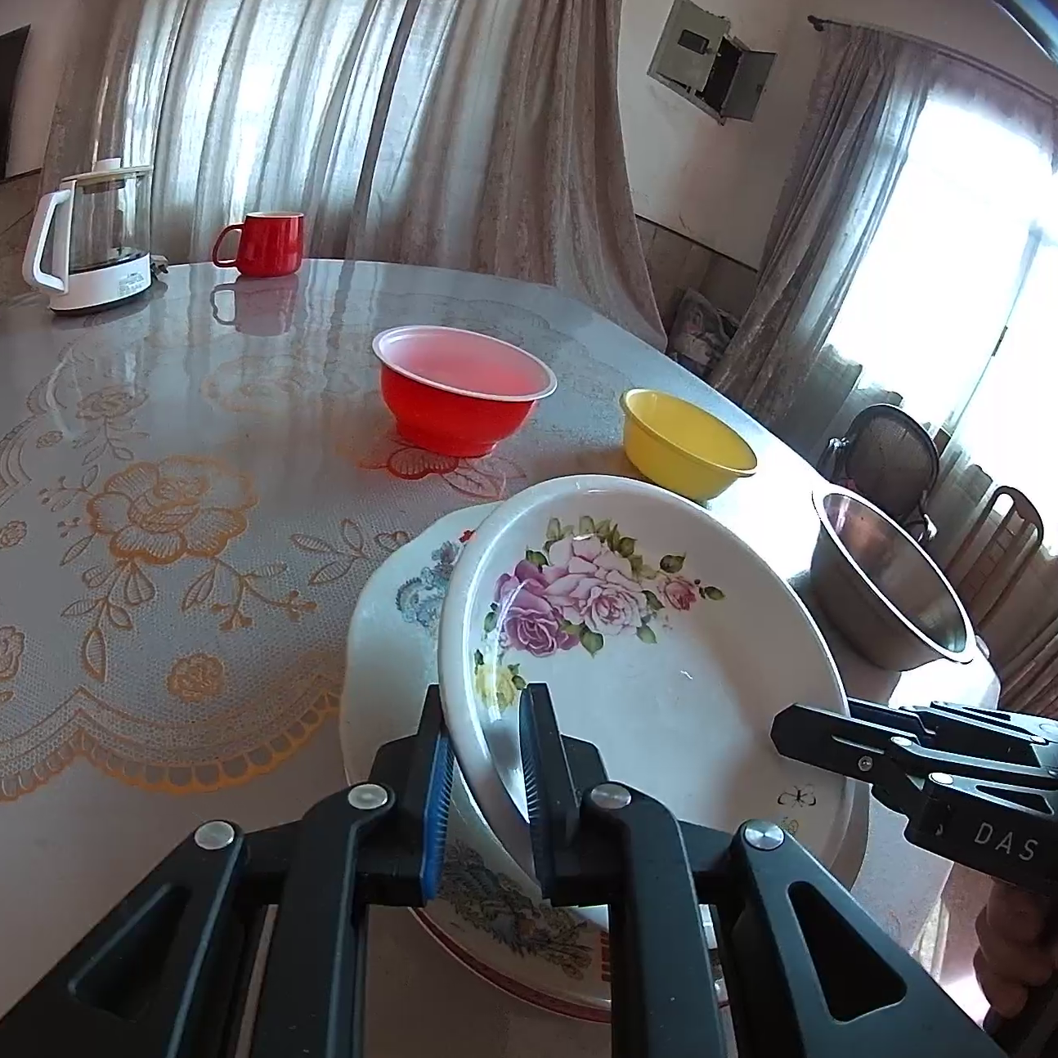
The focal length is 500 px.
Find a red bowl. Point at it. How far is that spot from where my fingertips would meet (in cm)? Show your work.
Where the fingertips would meet: pixel (482, 696), depth: about 13.1 cm
Red bowl: pixel (459, 392), depth: about 24.6 cm
Forward = object depth - fingertip depth = 24.6 - 13.1 = 11.5 cm
Right of the fingertips: about -1.2 cm
Down from the fingertips: about -12.3 cm
Total distance = sqrt(forward^2 + right^2 + down^2) = sqrt(11.5^2 + (-1.2)^2 + (-12.3)^2) = 16.9 cm
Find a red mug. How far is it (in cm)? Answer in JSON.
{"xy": [268, 236], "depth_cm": 48.9}
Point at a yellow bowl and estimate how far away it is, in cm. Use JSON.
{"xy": [677, 458], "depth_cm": 30.4}
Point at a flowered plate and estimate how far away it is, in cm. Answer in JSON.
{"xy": [668, 646], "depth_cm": 16.5}
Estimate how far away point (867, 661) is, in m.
0.259
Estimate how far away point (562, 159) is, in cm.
131.9
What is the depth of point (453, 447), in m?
0.287
